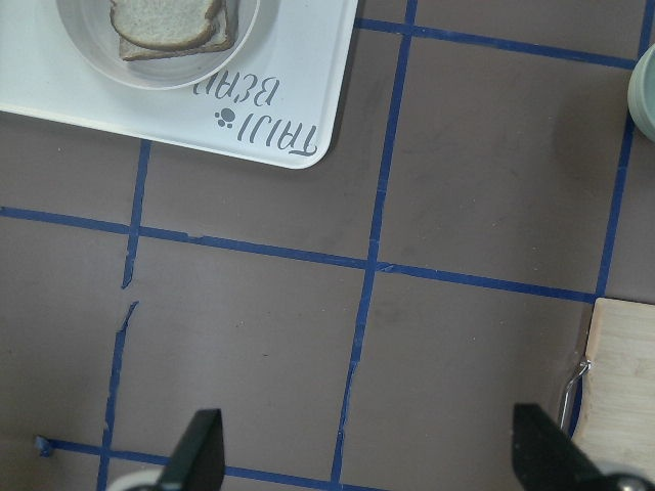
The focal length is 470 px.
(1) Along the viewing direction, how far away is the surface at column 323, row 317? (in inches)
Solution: 19.3 in
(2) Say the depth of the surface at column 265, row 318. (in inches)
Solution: 19.3 in
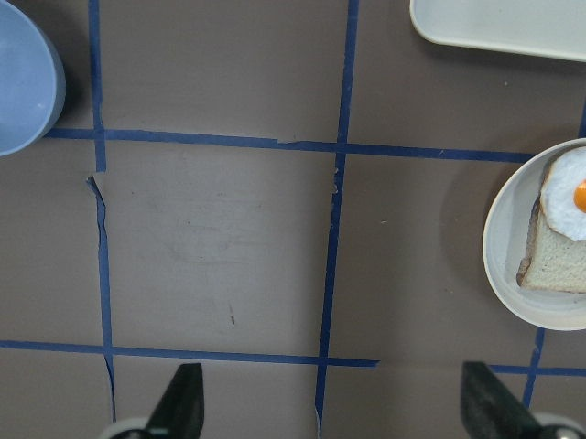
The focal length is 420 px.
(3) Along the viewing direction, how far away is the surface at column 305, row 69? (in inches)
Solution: 16.1 in
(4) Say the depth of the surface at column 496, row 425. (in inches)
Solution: 4.7 in
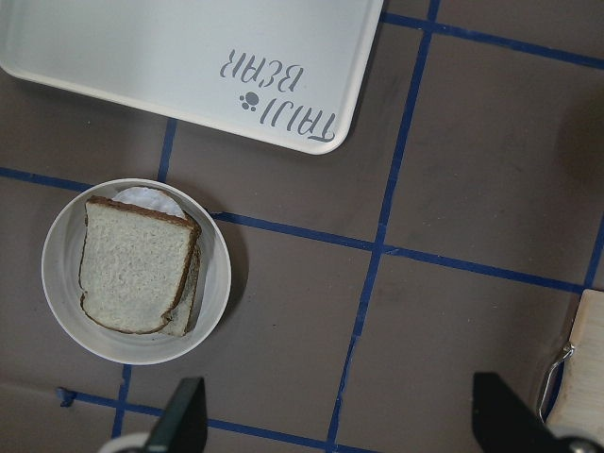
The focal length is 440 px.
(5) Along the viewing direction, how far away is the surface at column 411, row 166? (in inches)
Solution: 18.5 in
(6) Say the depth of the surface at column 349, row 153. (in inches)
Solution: 18.5 in
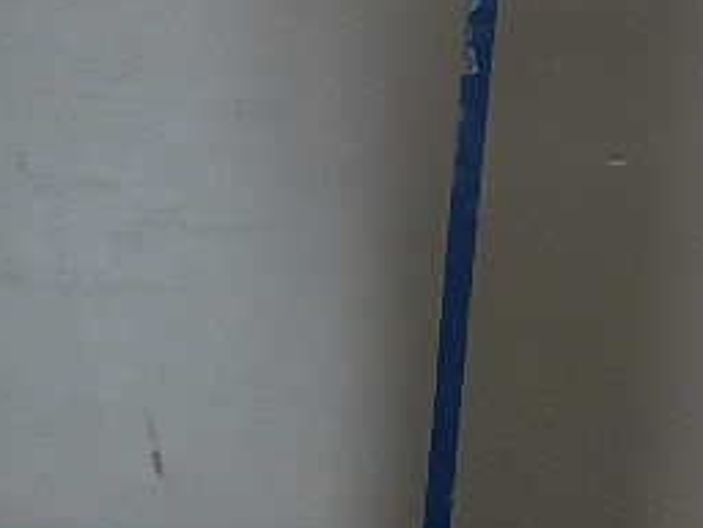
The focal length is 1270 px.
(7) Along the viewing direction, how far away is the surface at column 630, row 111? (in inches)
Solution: 16.9 in
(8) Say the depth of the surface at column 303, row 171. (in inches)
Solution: 17.1 in
